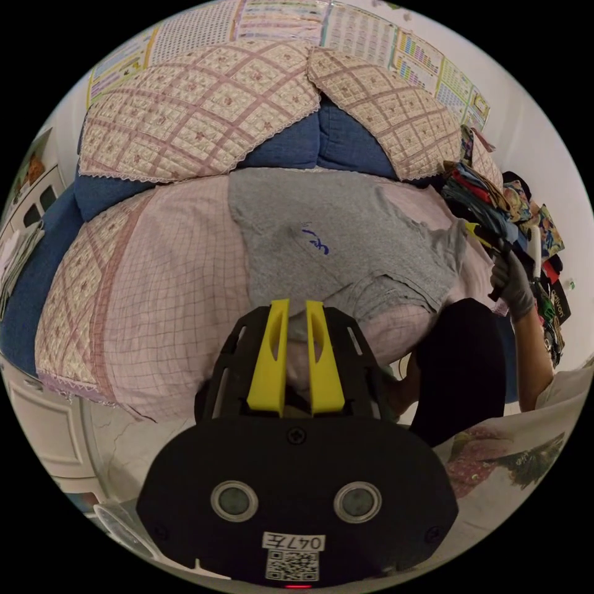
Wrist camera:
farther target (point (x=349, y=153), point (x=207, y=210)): point (x=349, y=153)
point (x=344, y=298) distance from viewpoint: 29 centimetres
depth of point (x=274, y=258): 31 centimetres
